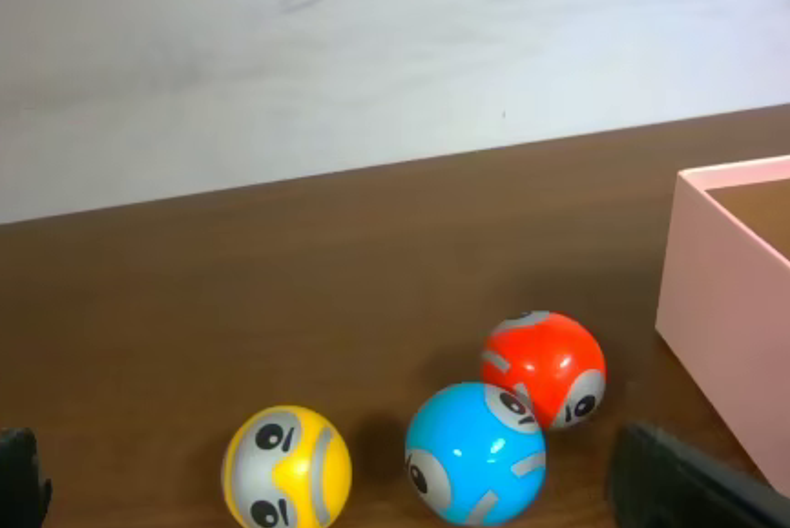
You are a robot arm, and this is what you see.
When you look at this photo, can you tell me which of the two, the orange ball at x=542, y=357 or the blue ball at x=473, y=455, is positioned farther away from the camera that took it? the orange ball
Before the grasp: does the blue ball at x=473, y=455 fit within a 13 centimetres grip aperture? yep
